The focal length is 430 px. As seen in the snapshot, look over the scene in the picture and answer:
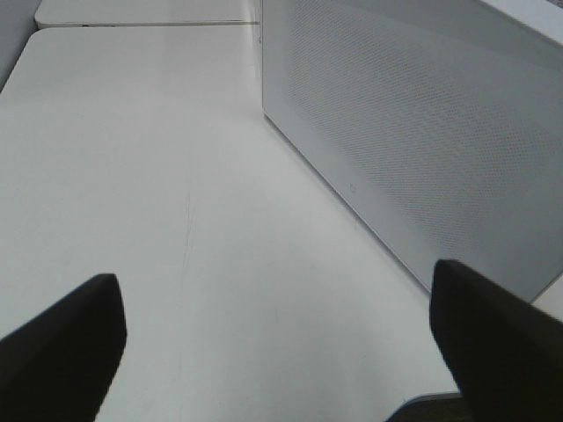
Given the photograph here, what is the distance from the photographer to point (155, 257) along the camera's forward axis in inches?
16.70

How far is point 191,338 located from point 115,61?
1.465 ft

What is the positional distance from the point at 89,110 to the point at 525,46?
506mm

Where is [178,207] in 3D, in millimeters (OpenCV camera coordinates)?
(-109, 17, 464)

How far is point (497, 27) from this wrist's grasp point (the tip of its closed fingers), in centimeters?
20.6

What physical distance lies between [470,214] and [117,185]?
1.181 ft

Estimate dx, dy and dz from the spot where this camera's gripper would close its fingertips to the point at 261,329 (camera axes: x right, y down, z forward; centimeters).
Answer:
(-1.6, 8.8, 25.7)

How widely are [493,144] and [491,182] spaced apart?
0.090 ft

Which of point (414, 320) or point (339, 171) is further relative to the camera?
point (339, 171)

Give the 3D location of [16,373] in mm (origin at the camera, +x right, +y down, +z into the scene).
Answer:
(-45, 31, 74)

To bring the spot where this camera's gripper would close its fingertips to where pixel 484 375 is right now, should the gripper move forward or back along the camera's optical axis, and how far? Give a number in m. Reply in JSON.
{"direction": "back", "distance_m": 0.024}

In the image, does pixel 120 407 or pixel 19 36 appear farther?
pixel 19 36

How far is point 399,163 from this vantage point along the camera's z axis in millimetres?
361

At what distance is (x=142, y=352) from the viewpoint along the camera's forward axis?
36.3 centimetres

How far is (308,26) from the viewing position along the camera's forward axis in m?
0.398

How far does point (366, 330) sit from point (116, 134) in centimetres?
37.1

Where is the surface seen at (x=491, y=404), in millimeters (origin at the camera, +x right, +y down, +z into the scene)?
(46, 46, 94)

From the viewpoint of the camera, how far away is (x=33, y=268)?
0.414 m

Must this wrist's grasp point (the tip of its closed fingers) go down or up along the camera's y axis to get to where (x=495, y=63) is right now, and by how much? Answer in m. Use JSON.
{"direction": "up", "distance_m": 0.104}

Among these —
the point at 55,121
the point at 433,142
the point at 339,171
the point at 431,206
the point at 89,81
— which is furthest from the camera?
the point at 89,81

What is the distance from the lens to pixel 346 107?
1.296 ft

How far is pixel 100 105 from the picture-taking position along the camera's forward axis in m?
0.575

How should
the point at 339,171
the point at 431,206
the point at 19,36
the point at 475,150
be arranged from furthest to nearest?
the point at 19,36, the point at 339,171, the point at 431,206, the point at 475,150

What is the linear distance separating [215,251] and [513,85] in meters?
0.294

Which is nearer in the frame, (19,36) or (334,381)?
(334,381)

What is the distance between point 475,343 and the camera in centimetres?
9.9

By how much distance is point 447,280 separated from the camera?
0.111 metres
